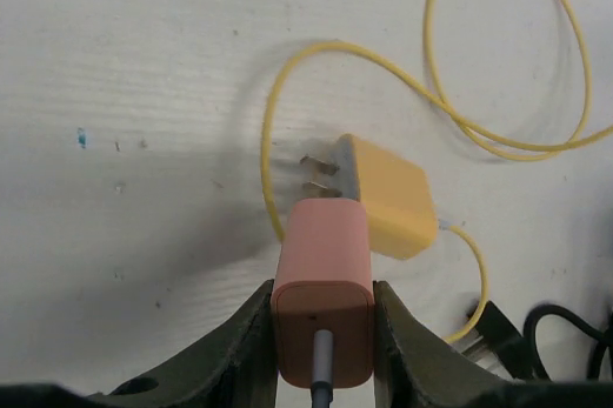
If the gripper moves 0.8 in in the direction it points, is it still short of the yellow plug, or not? Format: JSON

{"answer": true}

Which way, and how far, should the hand shift sideways to be centered on the yellow plug? Use inches. Format: JSON Positive means left.

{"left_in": -0.5}

